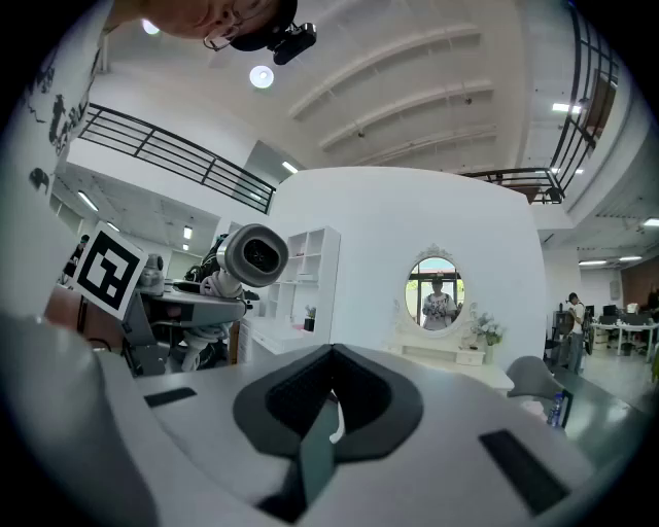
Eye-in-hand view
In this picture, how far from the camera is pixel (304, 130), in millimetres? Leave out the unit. 3910
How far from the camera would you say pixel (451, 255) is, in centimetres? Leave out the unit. 101.8
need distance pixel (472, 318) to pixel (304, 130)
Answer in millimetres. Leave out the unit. 5841
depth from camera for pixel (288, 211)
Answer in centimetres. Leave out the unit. 260.7
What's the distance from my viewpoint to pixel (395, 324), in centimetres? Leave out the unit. 116.2
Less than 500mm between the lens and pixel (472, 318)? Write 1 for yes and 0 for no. 0
